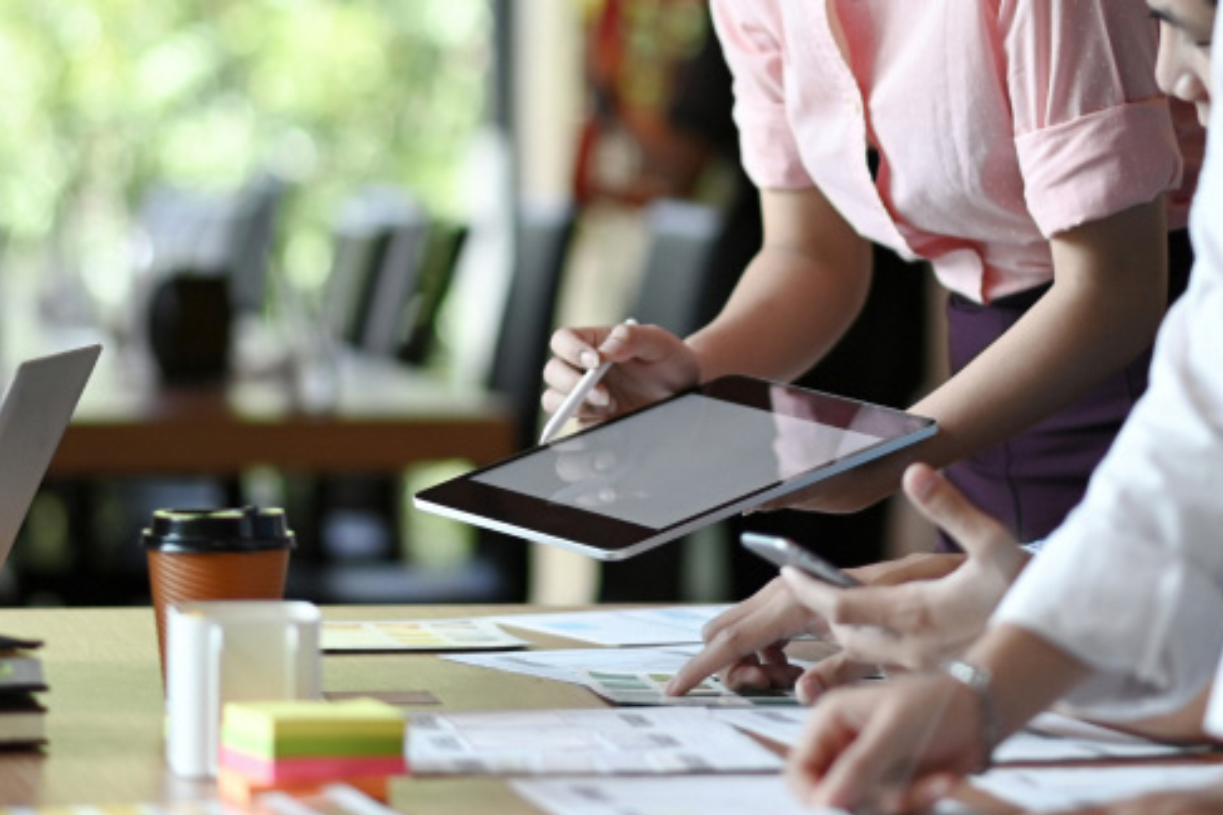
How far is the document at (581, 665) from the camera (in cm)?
231.1
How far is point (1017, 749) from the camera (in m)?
2.04
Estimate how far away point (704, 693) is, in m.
2.18
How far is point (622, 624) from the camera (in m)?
2.51
